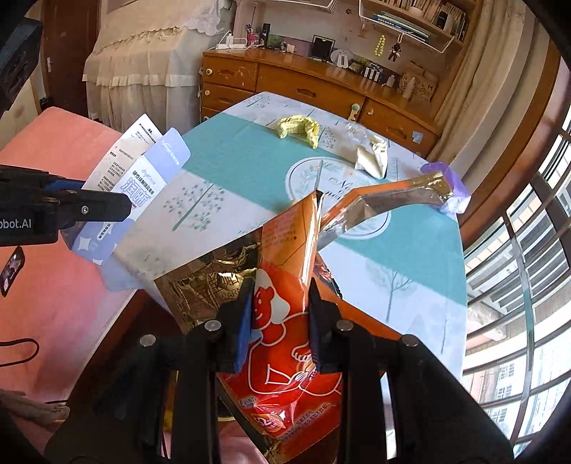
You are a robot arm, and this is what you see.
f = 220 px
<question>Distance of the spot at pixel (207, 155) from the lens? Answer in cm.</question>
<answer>That's 35.9 cm.</answer>
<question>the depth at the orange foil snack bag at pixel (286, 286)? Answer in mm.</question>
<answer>It's 98 mm away.</answer>
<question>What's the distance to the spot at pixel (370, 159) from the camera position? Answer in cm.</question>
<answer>It's roughly 38.0 cm from the lens.</answer>
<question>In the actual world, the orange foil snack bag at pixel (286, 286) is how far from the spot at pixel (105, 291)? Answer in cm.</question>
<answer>It's about 22.7 cm.</answer>
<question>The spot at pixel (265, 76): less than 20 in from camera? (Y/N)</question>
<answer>N</answer>
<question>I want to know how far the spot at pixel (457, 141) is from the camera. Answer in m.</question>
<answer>0.549 m from the camera.</answer>
